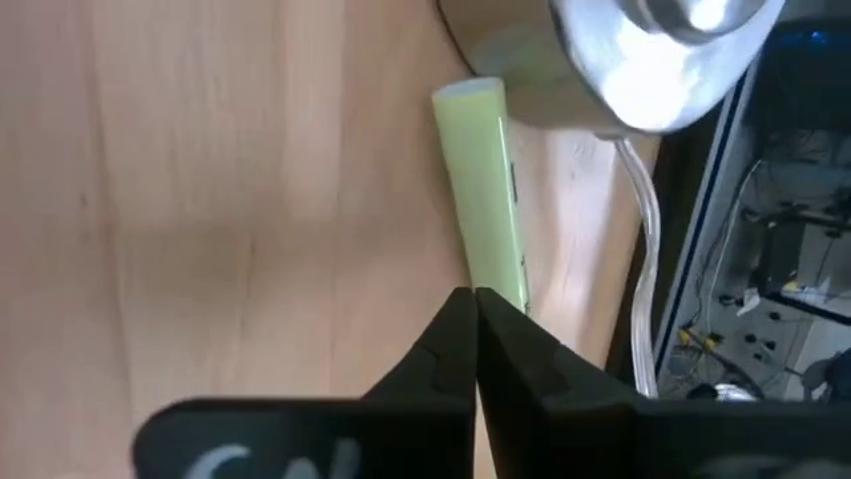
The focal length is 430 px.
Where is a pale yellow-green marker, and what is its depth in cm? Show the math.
Location: (468, 101)
Opposite edges: (455, 201), (515, 193)
Apparent size = √((515 − 455)² + (201 − 193)²) = 61 px
Actual size ≈ 1.7 cm
Distance from the camera = focal length × actual size / apparent size = 430 × 1.7 / 61 = 12.0 cm
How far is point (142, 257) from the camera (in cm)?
9.8
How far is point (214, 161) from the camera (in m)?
0.101
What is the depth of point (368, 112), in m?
0.121
